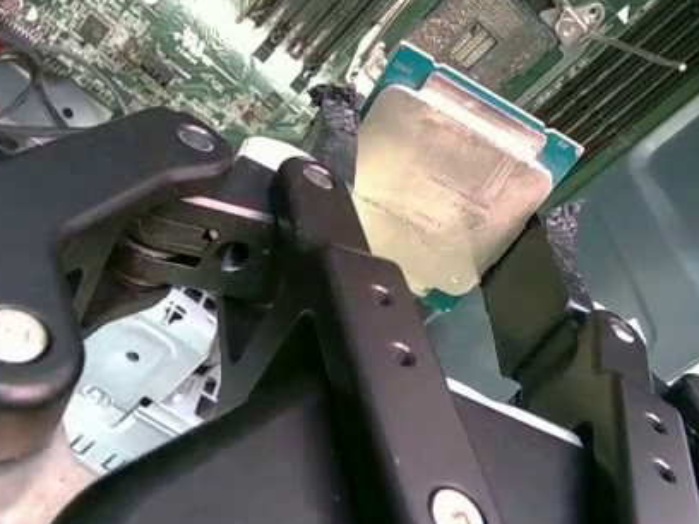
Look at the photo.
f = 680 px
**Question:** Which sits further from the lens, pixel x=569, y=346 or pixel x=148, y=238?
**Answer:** Pixel x=569, y=346

